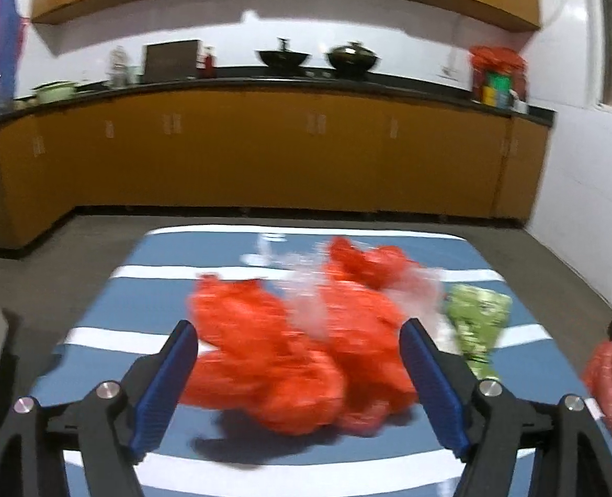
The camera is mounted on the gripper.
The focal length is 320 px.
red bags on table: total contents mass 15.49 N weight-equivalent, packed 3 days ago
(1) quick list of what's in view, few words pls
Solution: plastic bags, green packet, table, cabinets, counter, cookware
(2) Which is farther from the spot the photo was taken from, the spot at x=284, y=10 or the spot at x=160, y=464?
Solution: The spot at x=284, y=10, by depth.
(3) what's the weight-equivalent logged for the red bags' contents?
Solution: The red bags' contents are logged at 15.49 N.
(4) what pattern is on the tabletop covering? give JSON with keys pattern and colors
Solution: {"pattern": "stripes", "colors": ["blue", "white"]}
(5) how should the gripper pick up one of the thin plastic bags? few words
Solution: grip gathered top, lift slowly
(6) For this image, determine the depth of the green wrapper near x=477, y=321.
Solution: Looks like 30.9 centimeters.
